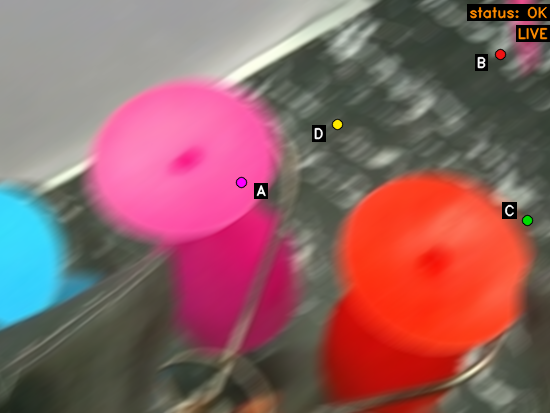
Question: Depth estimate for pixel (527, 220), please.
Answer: 60.6 centimeters.

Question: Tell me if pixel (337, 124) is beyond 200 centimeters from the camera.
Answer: Nope.

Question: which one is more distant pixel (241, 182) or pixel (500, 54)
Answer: Pixel (500, 54).

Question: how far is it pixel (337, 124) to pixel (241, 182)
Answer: 42.9 centimeters.

